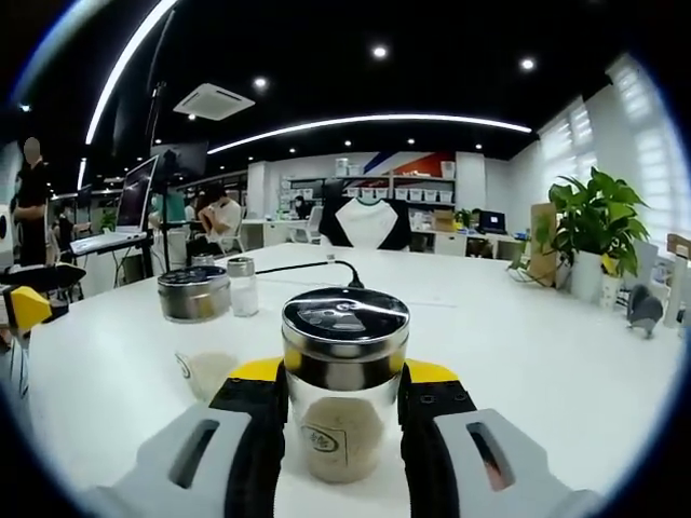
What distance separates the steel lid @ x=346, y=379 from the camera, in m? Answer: 0.072
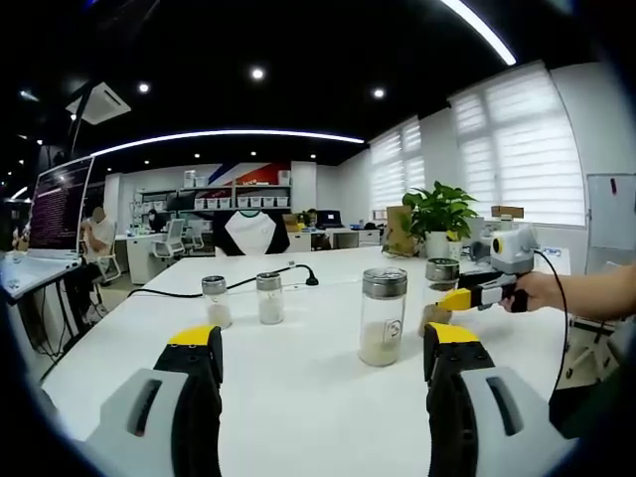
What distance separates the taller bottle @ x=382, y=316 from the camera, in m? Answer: 0.215
